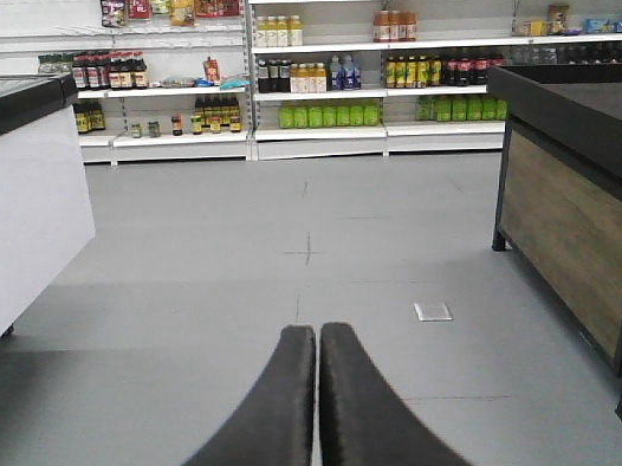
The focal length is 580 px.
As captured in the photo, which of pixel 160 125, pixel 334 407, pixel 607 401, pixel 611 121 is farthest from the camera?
pixel 160 125

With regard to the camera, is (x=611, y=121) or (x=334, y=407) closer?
(x=334, y=407)

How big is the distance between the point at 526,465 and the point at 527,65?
1493 millimetres

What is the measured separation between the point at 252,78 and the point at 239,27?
1.150 feet

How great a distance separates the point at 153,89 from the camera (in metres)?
3.931

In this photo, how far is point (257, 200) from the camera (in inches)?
126.46

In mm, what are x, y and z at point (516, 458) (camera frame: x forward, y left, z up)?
(1405, -485, -533)

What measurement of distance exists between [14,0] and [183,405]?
11.718ft

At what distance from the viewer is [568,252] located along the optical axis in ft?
5.857

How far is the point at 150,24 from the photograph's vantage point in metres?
4.024

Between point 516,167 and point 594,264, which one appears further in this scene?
point 516,167

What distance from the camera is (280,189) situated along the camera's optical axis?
337.4cm

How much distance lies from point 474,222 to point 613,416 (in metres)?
1.372

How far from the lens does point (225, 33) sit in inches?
159.74

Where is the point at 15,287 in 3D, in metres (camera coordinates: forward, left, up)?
(1.425, 0.712, -0.132)

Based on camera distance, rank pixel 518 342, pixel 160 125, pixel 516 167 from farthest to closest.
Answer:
pixel 160 125, pixel 516 167, pixel 518 342

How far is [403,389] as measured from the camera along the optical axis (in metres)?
1.652

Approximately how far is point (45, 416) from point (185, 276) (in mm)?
859

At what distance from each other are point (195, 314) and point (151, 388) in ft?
1.371

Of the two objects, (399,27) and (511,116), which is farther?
(399,27)

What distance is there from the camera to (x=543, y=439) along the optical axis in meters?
1.459

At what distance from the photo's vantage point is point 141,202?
3.239 meters

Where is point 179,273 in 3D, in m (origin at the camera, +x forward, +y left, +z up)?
(2.384, 0.537, -0.166)
